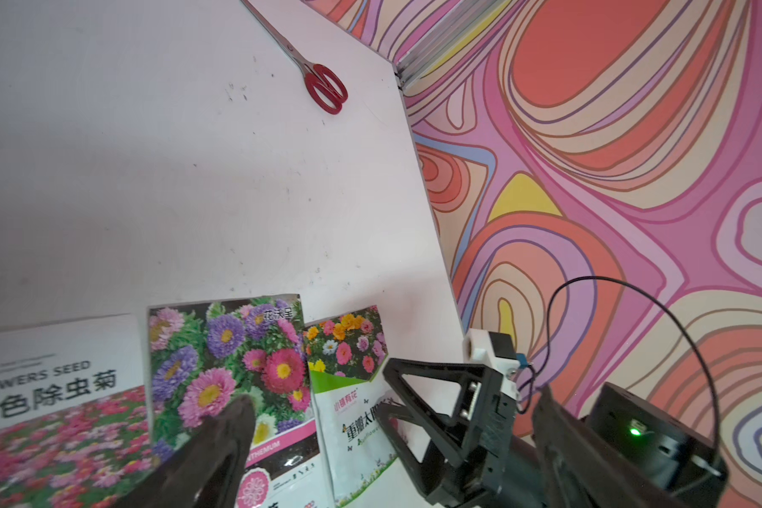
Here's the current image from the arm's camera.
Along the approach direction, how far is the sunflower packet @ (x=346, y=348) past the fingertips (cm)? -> 15.8 cm more.
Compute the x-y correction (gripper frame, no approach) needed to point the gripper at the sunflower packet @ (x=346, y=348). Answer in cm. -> Move 4.4 cm to the left and 13.0 cm down.
